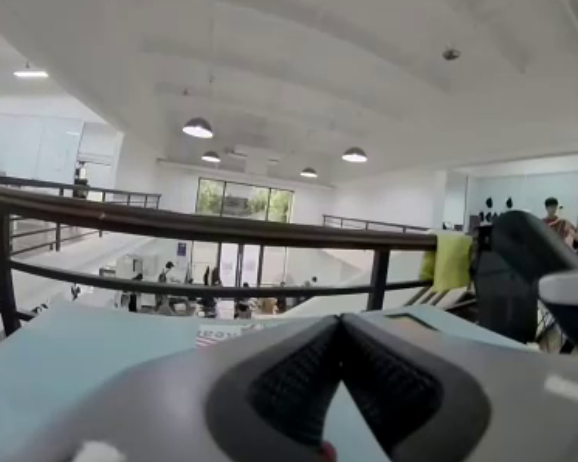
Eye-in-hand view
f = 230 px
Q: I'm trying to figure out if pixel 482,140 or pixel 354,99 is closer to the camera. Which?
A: pixel 482,140
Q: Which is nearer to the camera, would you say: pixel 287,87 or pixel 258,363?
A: pixel 258,363
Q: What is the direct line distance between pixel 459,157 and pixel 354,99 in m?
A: 2.35 m
